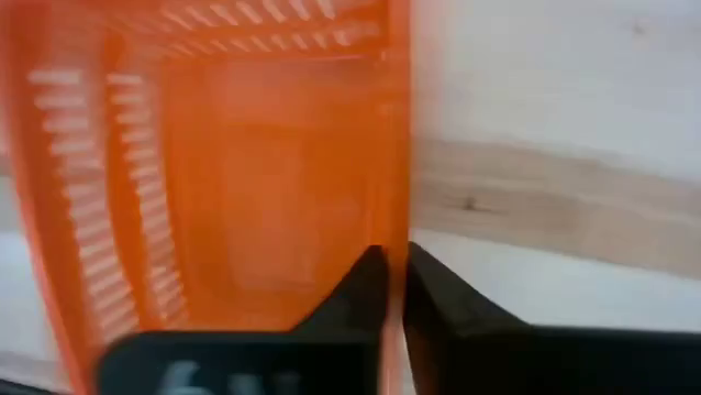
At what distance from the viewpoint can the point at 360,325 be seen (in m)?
0.06

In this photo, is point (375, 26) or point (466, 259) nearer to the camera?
point (375, 26)

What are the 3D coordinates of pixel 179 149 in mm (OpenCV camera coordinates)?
(-75, -21, 156)

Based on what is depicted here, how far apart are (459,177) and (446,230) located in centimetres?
2.3

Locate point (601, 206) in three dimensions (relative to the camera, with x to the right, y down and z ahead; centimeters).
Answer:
(9.6, 0.3, 13.5)

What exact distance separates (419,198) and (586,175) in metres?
0.06

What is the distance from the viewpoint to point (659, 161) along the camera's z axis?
0.418ft

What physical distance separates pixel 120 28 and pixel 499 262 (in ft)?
0.59

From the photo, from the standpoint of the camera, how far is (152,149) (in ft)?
0.52

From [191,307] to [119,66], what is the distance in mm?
113

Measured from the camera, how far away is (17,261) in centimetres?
19.3

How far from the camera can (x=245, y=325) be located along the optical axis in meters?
0.17

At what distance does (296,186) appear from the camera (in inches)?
5.94

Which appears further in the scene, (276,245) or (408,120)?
(276,245)

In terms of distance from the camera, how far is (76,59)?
14.3 centimetres

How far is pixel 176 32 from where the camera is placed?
0.460 feet

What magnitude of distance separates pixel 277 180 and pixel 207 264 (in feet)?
0.18

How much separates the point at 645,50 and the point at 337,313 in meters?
0.14

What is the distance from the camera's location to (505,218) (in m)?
0.14

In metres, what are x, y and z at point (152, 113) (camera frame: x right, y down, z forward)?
(-0.086, -0.036, 0.154)
